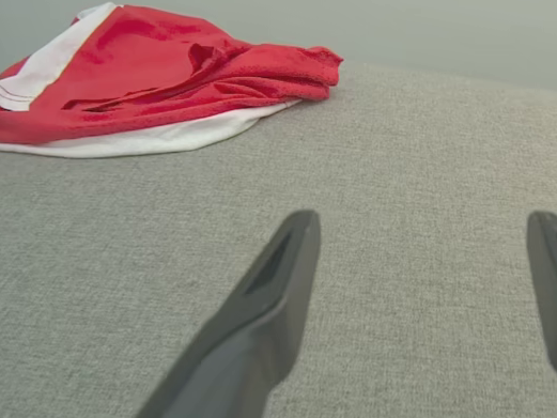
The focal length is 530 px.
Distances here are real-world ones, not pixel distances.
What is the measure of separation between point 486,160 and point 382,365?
166mm

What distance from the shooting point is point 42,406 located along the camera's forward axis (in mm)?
206

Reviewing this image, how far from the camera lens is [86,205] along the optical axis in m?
0.293

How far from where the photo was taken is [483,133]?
1.118ft

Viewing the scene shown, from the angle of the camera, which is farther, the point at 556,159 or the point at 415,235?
the point at 556,159

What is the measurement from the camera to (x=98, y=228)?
0.278 m

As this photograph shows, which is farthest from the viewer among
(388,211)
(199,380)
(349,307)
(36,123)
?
(36,123)

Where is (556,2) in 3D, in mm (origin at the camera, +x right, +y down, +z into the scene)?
(369, -280, 634)

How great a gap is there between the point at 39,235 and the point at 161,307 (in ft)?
0.263

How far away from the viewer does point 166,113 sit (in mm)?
327

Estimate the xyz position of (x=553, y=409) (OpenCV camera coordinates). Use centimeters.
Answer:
(10.5, 7.9, 18.4)

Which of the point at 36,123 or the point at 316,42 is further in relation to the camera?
the point at 316,42

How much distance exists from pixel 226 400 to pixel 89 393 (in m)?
0.152

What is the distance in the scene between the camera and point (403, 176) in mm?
298

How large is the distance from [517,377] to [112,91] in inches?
11.41

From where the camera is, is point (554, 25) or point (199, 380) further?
point (554, 25)

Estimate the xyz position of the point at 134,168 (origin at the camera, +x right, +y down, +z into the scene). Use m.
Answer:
(-0.077, -0.023, 0.317)

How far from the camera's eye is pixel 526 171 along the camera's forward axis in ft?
0.990

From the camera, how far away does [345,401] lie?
19.6cm

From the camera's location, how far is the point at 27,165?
13.03 inches

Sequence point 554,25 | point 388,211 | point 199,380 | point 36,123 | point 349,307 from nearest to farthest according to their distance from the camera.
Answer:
point 199,380, point 349,307, point 388,211, point 36,123, point 554,25

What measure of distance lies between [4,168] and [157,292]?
144mm
